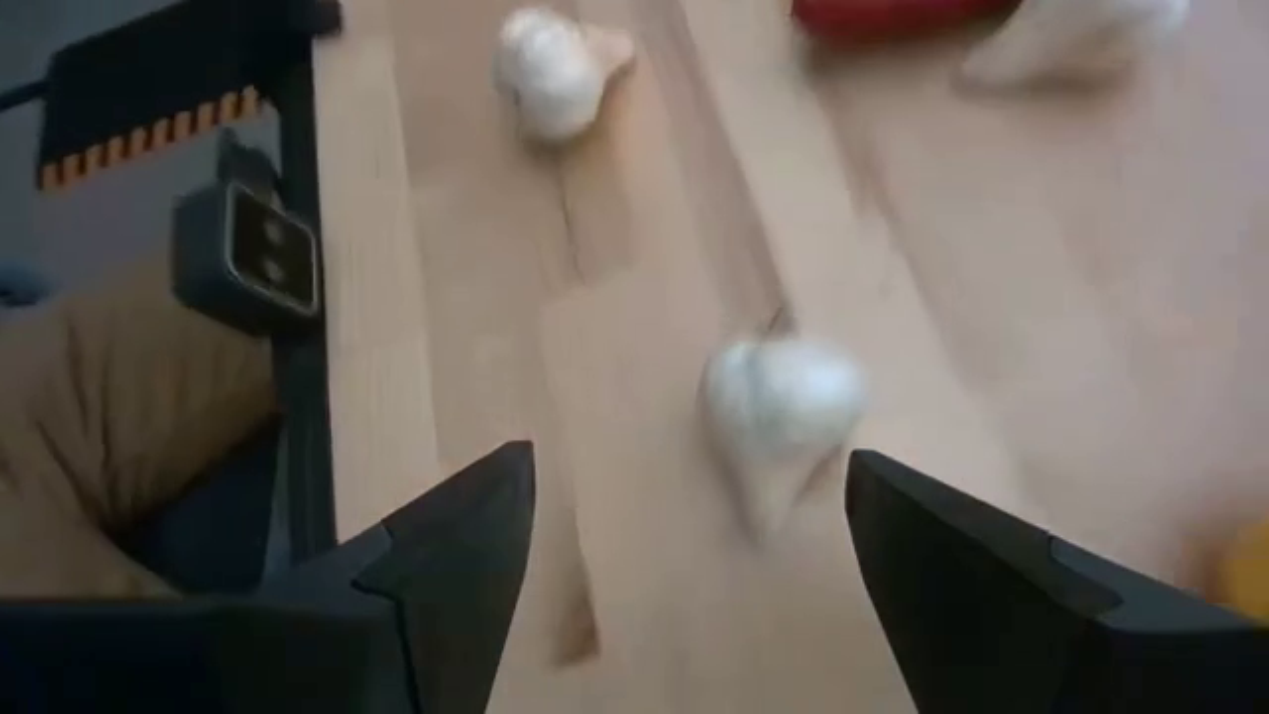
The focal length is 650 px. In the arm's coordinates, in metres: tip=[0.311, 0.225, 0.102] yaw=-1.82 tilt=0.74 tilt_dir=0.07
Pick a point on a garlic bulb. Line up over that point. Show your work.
Garlic bulb: pixel (778, 403)
Spot straight below the gripper: (766, 522)
Gap right in the image ≈ 0.008 m
Gap up in the image ≈ 0.028 m
Image right, in the arm's axes = (cos(yaw), sin(yaw)) = (cos(-1.82), sin(-1.82)) = (-0.247, -0.969)
Image up, in the arm's axes = (-sin(yaw), cos(yaw)) = (0.969, -0.247)
Move = gap right · image right + gap up · image up = 0.008 · (-0.247, -0.969) + 0.028 · (0.969, -0.247) = (0.025, -0.015) m
Target = tip + move = (0.311, 0.225) + (0.025, -0.015) = (0.336, 0.210) m
Length of the move = √(0.025² + (-0.015)²) = 0.029 m
Lined up before moving (within 0.02 m)? 0.029 ≥ 0.02, so no
